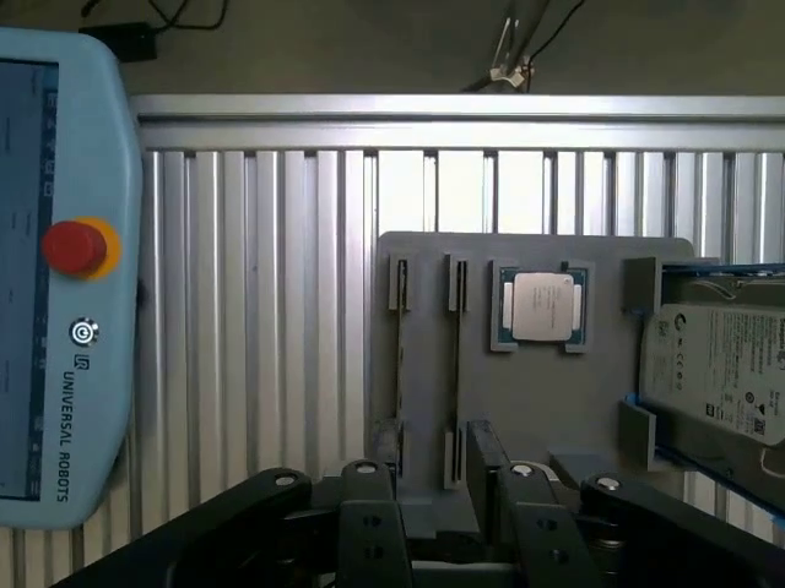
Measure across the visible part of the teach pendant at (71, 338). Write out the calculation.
Actual size ≈ 29.1 cm
Edge pixels: (71, 33), (71, 527)
Size in pixels = 527 - 33 = 494 px
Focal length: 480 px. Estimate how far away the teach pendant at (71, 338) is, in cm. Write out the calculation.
Depth = focal length * actual size / size in pixels = 480 * 29.1 / 494 = 28.3 cm
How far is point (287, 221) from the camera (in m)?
0.322
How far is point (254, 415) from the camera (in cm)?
32.6
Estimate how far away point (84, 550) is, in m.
0.327
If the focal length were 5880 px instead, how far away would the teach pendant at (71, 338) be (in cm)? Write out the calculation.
Depth = focal length * actual size / size in pixels = 5880 * 29.1 / 494 = 346.4 cm
